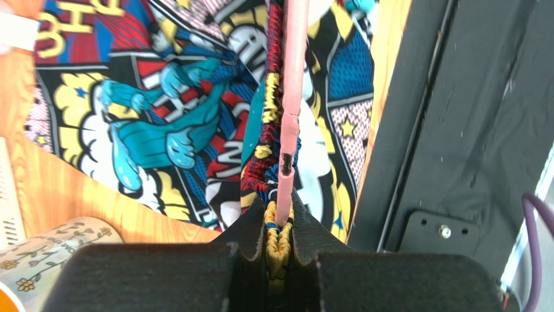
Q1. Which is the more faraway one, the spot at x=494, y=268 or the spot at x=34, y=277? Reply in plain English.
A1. The spot at x=494, y=268 sits farther back.

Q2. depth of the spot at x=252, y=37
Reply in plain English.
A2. It's roughly 9.0in from the lens.

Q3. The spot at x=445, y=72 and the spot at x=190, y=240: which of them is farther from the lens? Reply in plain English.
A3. I'd go with the spot at x=190, y=240.

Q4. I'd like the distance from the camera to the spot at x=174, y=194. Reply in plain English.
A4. It's about 11.4in away.

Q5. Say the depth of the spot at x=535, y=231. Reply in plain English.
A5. Approximately 10.6in.

